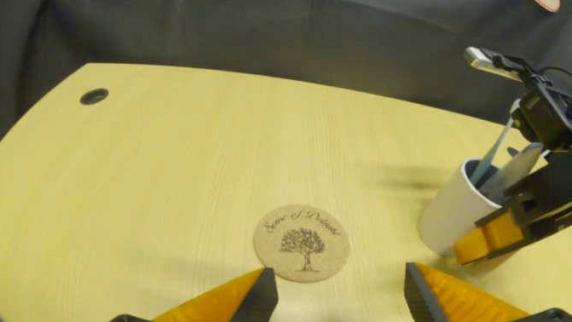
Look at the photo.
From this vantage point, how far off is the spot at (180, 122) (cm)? ~41.1 centimeters
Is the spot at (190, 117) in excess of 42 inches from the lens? no
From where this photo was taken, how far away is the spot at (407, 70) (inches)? ~24.8 inches
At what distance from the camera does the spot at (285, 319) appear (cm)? ~20.3 centimeters
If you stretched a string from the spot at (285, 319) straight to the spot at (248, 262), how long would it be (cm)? ~7.0 centimeters
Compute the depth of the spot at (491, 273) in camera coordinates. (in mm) ~247 millimeters
